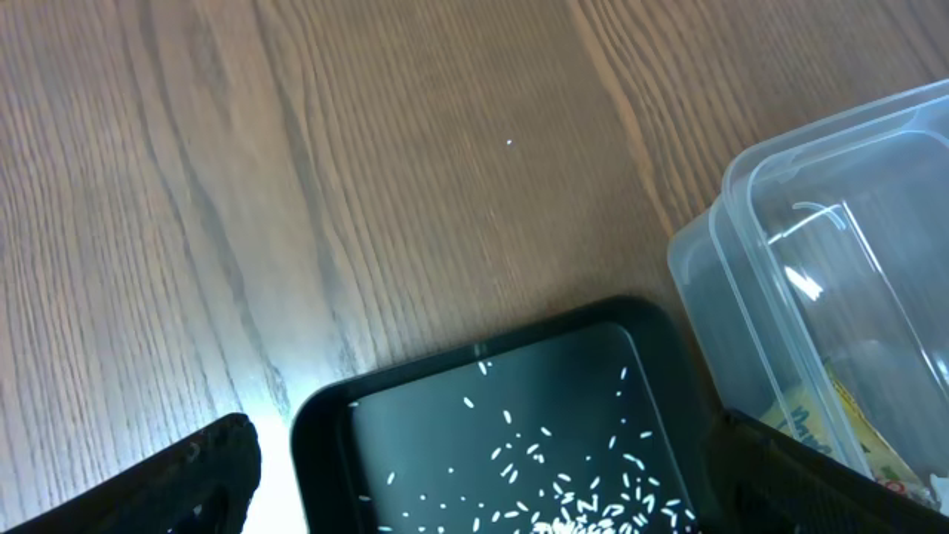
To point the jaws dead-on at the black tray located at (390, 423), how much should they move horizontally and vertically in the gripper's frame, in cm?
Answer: 4.6 cm left, 11.5 cm down
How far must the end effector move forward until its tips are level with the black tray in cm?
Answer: about 12.4 cm
